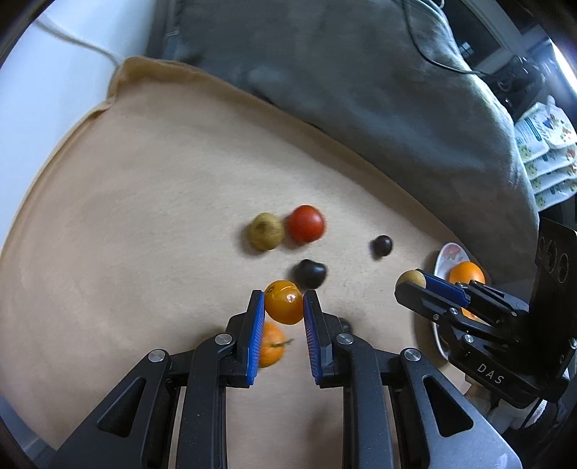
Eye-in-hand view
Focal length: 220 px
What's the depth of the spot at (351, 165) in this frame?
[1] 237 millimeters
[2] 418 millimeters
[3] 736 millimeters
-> 1
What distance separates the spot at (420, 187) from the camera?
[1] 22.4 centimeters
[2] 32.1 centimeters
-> 1
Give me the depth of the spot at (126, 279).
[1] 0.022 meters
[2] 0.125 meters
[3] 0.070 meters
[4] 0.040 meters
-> 2
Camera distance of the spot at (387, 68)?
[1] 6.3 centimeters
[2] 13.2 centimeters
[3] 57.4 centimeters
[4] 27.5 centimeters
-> 2
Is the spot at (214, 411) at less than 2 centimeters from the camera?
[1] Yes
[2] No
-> 2
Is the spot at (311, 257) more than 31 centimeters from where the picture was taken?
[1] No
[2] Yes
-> 1
